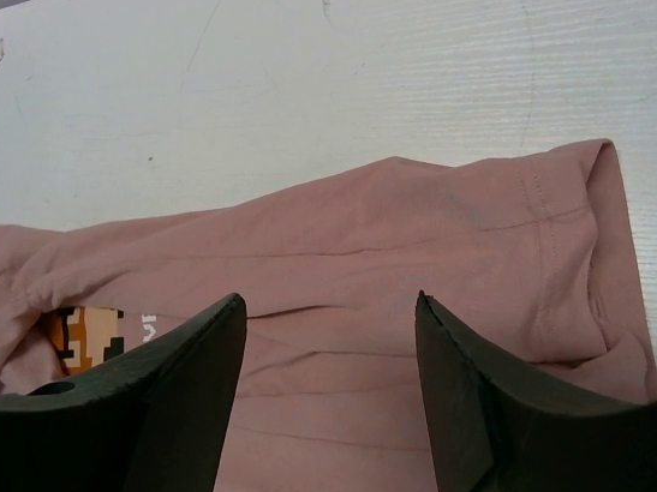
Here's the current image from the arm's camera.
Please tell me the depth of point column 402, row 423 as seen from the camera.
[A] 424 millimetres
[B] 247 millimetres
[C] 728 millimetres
B
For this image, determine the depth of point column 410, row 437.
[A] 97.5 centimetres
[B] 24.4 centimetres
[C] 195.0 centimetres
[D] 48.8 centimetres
B
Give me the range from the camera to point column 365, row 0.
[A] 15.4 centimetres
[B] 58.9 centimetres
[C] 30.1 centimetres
C
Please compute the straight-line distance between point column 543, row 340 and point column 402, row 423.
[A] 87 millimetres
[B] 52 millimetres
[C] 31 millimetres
A
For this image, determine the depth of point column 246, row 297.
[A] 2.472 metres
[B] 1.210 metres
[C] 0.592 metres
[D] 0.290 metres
D
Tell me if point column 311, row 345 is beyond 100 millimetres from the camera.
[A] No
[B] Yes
B
